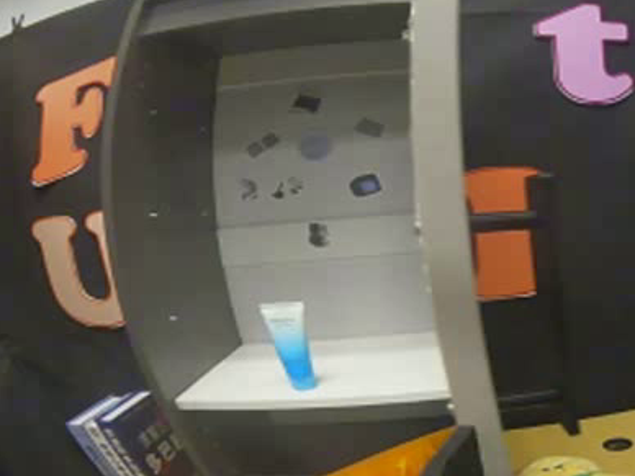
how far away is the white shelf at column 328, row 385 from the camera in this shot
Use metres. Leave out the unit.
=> 0.669
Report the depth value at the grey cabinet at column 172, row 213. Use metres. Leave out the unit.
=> 0.752
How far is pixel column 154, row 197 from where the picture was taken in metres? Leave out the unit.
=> 0.701
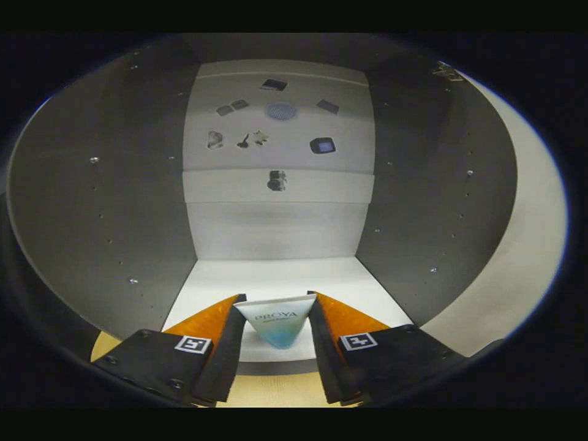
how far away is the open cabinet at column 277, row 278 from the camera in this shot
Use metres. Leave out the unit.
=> 0.352
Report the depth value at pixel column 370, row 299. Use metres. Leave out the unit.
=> 0.297
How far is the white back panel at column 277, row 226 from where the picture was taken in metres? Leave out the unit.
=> 0.397
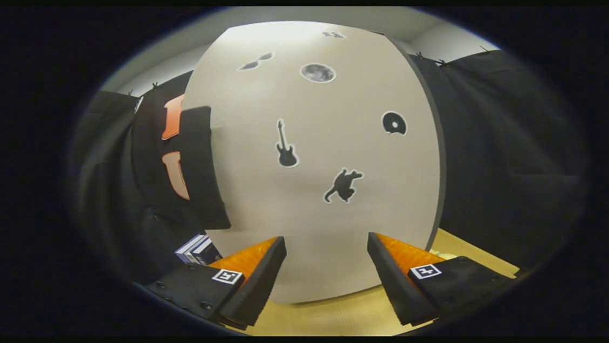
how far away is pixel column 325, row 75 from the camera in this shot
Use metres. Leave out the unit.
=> 0.212
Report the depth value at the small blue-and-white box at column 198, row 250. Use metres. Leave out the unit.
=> 0.377
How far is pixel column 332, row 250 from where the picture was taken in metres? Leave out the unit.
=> 0.265
